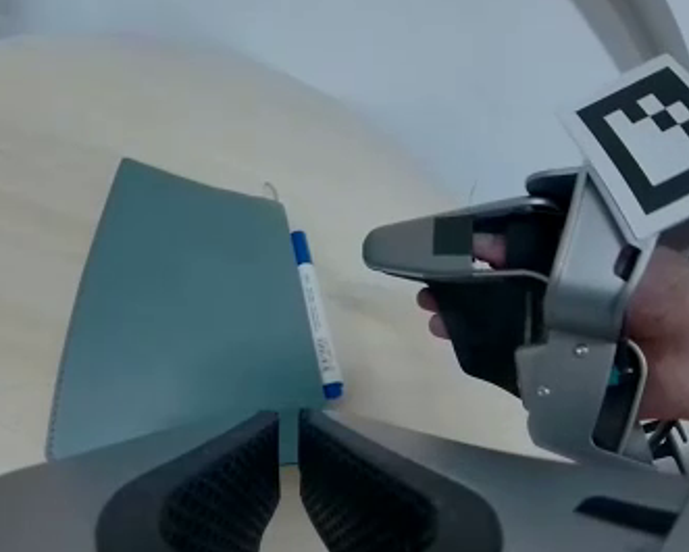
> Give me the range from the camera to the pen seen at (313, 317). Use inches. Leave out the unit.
9.6
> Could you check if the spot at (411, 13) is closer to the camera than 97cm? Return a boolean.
true
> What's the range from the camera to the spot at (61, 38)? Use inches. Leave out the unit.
12.8
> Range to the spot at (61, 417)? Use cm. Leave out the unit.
11.0
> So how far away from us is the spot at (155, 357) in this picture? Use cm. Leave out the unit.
15.6
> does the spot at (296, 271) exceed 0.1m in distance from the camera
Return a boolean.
true
